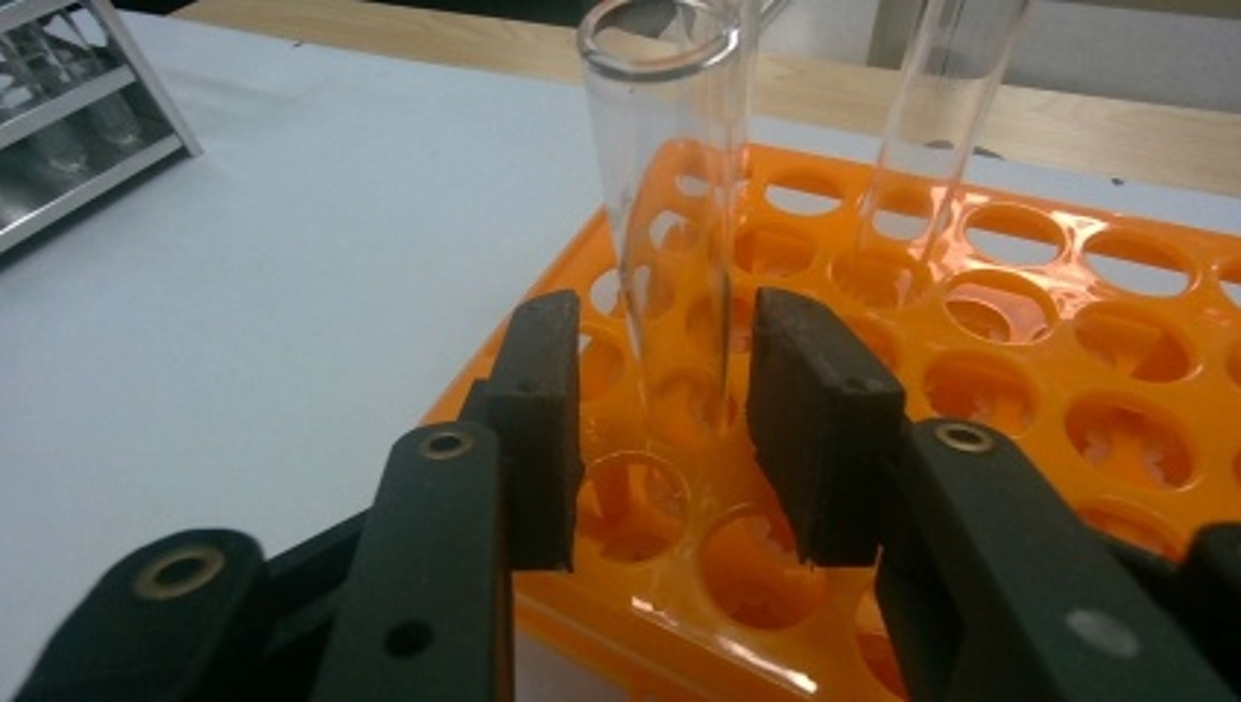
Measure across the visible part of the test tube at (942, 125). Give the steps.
Physical span ≈ 1.5 cm
Edge pixels: (894, 107), (976, 138)
Span in pixels = sqrt((976 - 894)^2 + (138 - 107)^2) = 88 px
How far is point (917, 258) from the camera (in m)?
0.131
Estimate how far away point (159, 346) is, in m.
0.205
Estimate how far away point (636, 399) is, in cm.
10.3
